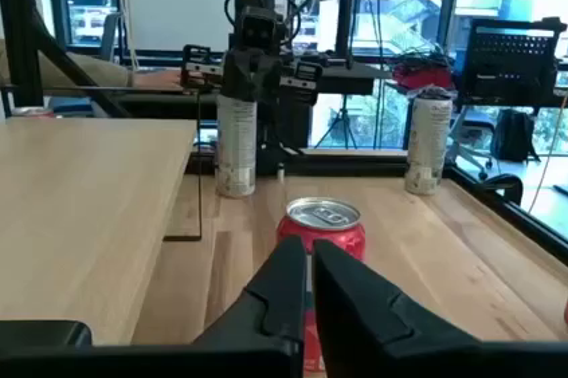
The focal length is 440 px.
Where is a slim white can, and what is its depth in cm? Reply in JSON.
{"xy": [434, 106], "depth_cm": 65.7}
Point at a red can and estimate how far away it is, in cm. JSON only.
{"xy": [320, 217], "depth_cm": 30.2}
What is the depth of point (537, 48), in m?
2.281
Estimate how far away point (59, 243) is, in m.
0.199
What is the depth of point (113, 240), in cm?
20.2
